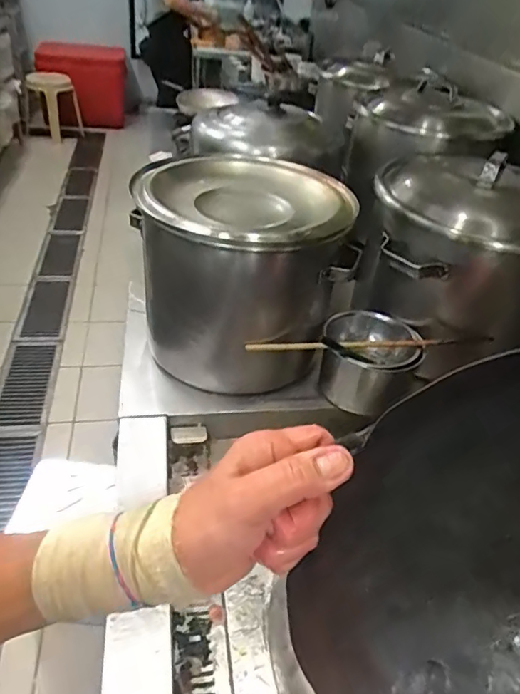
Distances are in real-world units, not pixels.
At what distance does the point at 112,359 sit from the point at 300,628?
1.90 meters

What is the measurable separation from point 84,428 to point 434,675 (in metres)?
1.68

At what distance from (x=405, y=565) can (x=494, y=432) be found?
0.15 meters

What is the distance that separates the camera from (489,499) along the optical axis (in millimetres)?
450

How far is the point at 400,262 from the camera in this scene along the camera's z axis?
2.926 ft

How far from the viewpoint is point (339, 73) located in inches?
58.15

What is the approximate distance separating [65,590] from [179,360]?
2.115ft

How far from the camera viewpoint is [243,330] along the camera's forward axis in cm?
91.3

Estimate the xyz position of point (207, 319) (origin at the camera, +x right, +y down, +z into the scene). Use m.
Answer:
(-0.092, -0.048, 0.912)

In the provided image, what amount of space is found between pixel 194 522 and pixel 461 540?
290 mm

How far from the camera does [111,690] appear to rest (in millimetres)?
568

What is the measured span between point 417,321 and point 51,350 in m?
1.76

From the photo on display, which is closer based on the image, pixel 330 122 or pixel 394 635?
pixel 394 635

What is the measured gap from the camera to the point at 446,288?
87.3 centimetres

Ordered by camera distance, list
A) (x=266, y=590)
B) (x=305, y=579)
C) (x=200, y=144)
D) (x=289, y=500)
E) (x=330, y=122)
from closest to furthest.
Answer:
(x=289, y=500)
(x=305, y=579)
(x=266, y=590)
(x=200, y=144)
(x=330, y=122)

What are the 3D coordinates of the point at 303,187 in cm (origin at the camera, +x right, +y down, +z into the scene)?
(7.1, -25.9, 83.8)

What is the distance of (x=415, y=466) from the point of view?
0.41 meters

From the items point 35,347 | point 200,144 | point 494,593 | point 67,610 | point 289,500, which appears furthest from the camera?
point 35,347

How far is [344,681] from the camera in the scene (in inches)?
16.41

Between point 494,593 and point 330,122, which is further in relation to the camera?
point 330,122

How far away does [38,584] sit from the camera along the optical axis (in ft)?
1.07

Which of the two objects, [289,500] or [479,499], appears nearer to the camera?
[289,500]

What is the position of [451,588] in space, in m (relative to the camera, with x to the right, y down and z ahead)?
(0.180, 0.227, 0.486)
